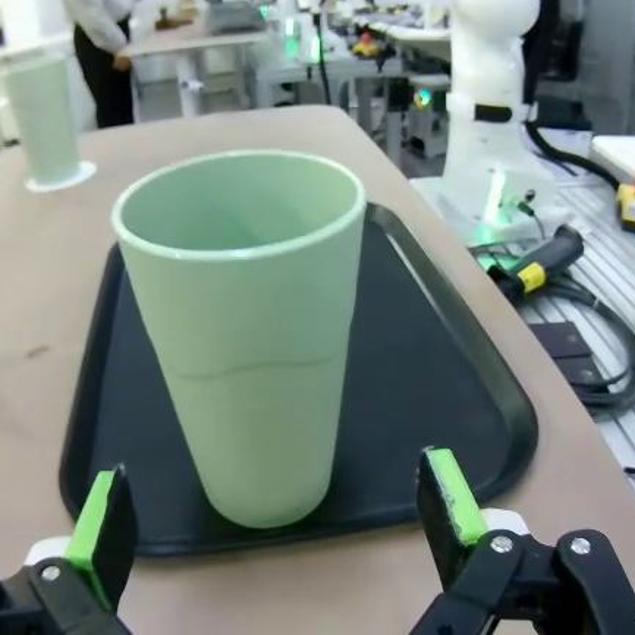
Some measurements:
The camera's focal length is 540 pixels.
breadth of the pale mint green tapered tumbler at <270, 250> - 7 cm
